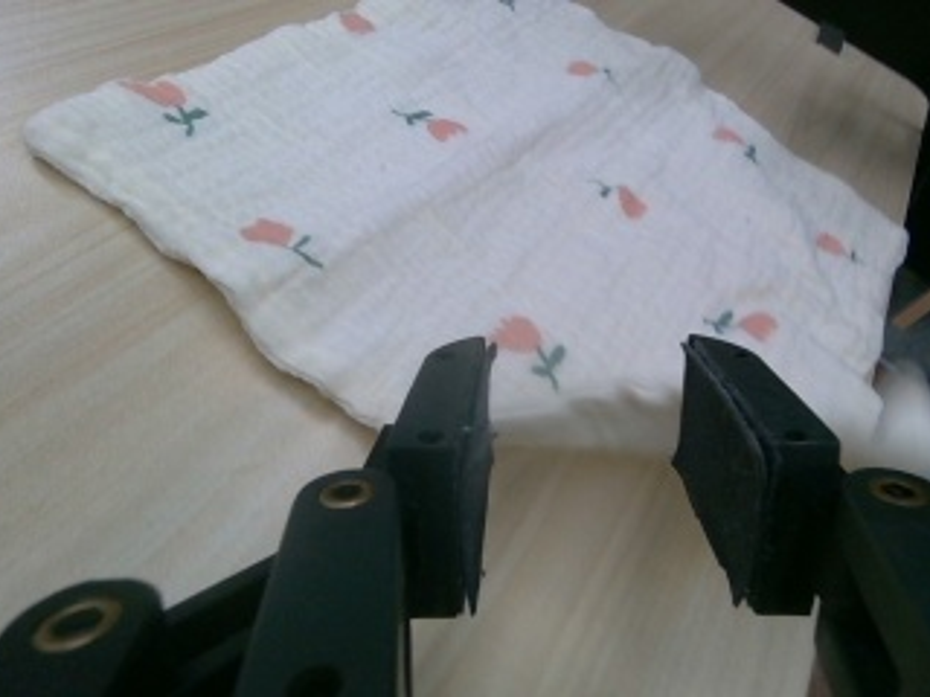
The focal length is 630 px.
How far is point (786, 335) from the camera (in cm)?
22.9
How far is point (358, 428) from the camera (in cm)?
16.8
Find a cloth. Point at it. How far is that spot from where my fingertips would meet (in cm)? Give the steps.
Where the fingertips would meet: at (580, 390), depth ≈ 11.4 cm
Cloth: at (443, 169), depth ≈ 23.7 cm
Forward = object depth − fingertip depth = 23.7 − 11.4 = 12.3 cm
Right of the fingertips ≈ -4.1 cm
Down from the fingertips ≈ -7.5 cm
Total distance = √(forward² + right² + down²) = √(12.3² + (-4.1)² + (-7.5)²) = 15.0 cm
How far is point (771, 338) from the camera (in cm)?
22.6
